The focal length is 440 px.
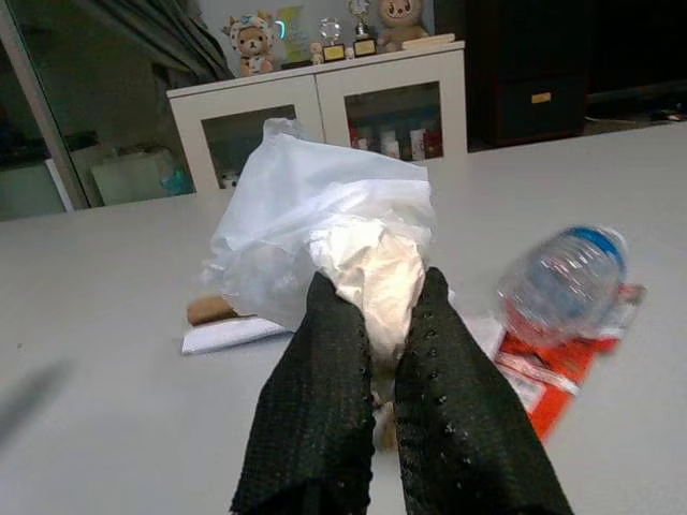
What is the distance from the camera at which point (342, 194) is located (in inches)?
4.46

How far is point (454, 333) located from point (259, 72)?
1295 millimetres

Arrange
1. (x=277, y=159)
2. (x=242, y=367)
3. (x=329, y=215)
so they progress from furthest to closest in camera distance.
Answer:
(x=242, y=367)
(x=277, y=159)
(x=329, y=215)

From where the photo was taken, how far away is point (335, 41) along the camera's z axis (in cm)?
121.9

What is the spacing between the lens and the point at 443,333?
0.231 feet

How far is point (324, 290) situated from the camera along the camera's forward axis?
0.258 ft

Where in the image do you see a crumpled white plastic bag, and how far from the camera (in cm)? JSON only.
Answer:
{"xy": [321, 216], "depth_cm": 10.8}

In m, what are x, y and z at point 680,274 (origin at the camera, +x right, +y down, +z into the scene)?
(0.230, 0.016, 0.290)

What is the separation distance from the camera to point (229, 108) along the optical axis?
105.0cm

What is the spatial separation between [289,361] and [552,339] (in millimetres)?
211

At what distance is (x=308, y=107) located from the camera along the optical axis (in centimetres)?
105.0

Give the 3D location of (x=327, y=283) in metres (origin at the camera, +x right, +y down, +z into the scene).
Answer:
(-0.003, 0.006, 0.082)

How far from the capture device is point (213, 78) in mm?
1289

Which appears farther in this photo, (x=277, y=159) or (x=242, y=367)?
(x=242, y=367)

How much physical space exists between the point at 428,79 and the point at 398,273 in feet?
3.39

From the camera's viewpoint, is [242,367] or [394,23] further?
[394,23]

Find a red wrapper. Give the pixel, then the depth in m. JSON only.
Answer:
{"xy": [558, 371], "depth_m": 0.228}

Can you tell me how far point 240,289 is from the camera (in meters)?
0.12

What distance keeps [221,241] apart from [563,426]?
178mm
